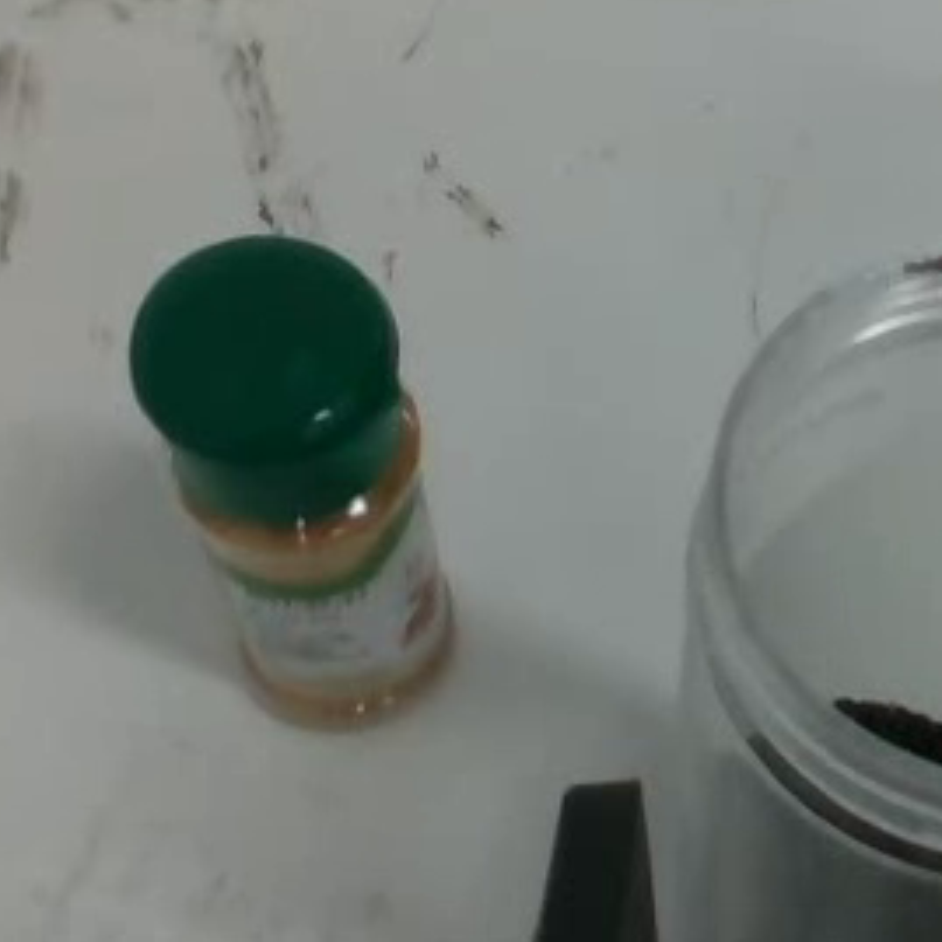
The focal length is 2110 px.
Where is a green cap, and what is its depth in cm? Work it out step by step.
Position in the image: (260, 341)
Endpoints: (266, 239), (266, 520)
Size in pixels = 520 - 239 = 281 px
True size ≈ 4.0 cm
Distance = focal length * true size / size in pixels = 2110 * 4.0 / 281 = 30.0 cm
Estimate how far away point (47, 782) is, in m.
0.368
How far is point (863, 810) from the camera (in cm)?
20.1
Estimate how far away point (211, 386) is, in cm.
28.9
